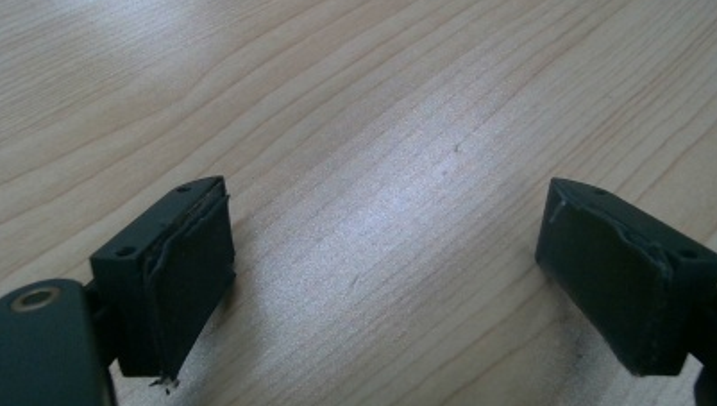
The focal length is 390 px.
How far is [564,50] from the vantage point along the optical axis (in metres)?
0.135

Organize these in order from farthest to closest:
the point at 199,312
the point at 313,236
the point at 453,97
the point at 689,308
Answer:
1. the point at 453,97
2. the point at 313,236
3. the point at 199,312
4. the point at 689,308

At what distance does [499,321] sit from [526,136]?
0.058 meters

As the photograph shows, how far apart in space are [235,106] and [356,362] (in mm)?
84

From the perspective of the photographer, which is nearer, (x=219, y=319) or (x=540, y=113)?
(x=219, y=319)

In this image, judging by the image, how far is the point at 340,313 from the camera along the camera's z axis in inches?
3.81

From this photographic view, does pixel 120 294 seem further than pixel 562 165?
No

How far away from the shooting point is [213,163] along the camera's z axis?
0.374 ft

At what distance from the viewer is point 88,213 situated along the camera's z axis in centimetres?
10.7

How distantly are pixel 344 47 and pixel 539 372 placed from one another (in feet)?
0.373

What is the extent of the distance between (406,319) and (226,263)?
0.151 feet

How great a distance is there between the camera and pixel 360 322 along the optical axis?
0.096 meters

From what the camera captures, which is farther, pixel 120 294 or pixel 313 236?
pixel 313 236

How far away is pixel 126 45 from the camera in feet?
0.436

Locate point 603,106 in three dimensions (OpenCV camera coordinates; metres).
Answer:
(0.080, -0.031, 0.125)

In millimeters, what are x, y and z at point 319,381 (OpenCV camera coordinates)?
(-9, 42, 90)

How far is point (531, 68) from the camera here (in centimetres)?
13.1

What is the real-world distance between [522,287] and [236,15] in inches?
5.14

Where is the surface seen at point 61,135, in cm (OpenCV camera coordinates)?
(-9.0, -2.1, 11.8)

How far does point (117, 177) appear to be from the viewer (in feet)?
0.366

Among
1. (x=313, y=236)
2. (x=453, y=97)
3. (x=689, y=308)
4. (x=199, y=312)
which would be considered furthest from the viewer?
(x=453, y=97)

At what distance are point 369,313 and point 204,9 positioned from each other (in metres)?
0.122

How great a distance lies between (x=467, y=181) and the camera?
11.3cm
